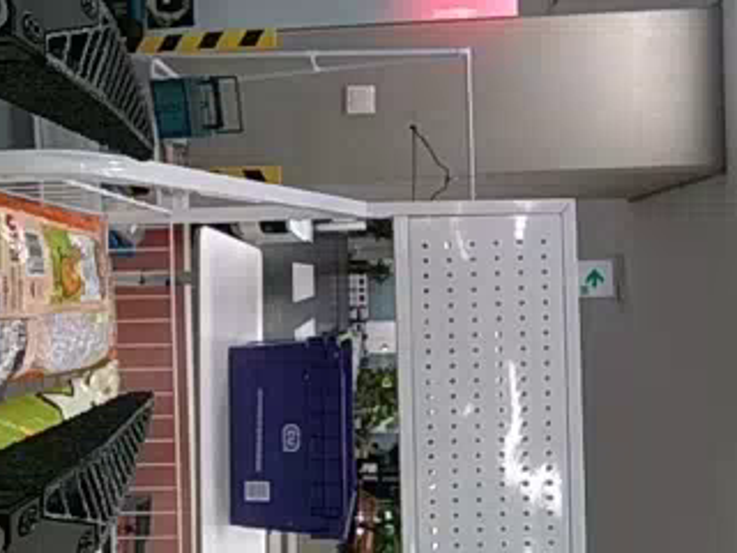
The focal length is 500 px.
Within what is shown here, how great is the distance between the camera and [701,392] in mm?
2324

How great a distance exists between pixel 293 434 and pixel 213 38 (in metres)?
1.81

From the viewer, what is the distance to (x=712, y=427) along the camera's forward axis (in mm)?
2254

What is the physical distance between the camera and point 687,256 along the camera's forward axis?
2.43m

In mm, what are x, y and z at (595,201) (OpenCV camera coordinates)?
(1389, -461, 3107)

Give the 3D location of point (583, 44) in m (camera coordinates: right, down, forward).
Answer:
(0.925, -0.998, 2.168)

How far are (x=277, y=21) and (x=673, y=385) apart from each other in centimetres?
260.7

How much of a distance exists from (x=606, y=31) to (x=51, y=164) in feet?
8.03

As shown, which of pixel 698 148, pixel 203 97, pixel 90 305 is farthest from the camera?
pixel 698 148

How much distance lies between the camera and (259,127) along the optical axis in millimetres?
2249

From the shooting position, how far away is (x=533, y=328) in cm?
53.9

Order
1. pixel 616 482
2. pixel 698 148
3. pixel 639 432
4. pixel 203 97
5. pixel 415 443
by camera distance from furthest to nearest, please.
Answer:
1. pixel 616 482
2. pixel 639 432
3. pixel 698 148
4. pixel 203 97
5. pixel 415 443

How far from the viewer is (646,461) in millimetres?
2782

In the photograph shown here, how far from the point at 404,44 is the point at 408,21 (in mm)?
118

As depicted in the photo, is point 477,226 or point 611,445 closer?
point 477,226

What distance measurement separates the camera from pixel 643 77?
215.4 centimetres

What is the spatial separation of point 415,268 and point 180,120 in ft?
4.79

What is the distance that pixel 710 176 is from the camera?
223.9 cm

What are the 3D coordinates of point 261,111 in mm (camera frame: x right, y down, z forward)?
(-489, -751, 2246)

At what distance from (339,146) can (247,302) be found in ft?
3.14

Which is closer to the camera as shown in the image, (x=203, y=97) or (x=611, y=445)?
(x=203, y=97)

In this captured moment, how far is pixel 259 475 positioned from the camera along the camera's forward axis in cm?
137.1

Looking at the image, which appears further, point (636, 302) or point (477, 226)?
point (636, 302)
